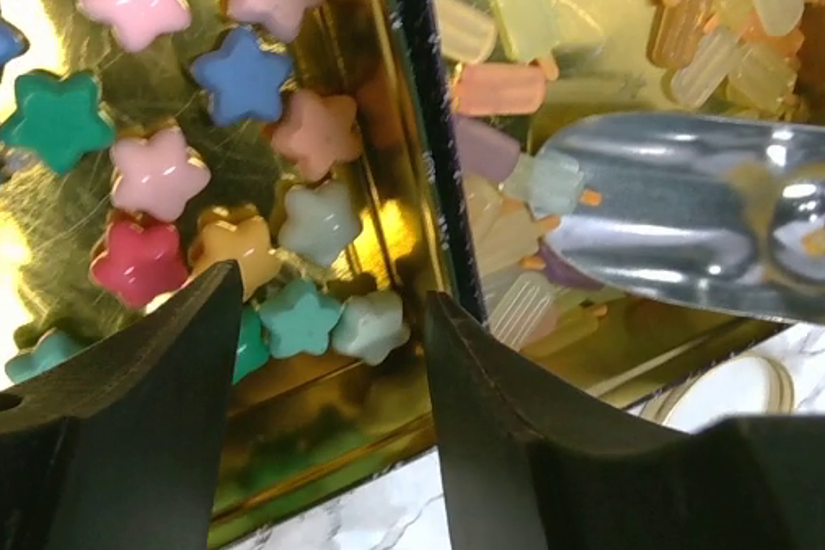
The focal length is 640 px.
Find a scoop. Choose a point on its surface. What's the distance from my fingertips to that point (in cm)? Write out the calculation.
Where the fingertips would meet: at (327, 307), depth: about 14.9 cm
Scoop: at (721, 214), depth: about 18.8 cm
Forward = object depth - fingertip depth = 18.8 - 14.9 = 3.9 cm
Right of the fingertips: about 11.5 cm
Down from the fingertips: about -2.2 cm
Total distance = sqrt(forward^2 + right^2 + down^2) = sqrt(3.9^2 + 11.5^2 + (-2.2)^2) = 12.3 cm
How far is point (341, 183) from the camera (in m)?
0.176
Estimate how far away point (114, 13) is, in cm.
14.3
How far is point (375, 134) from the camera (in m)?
0.164
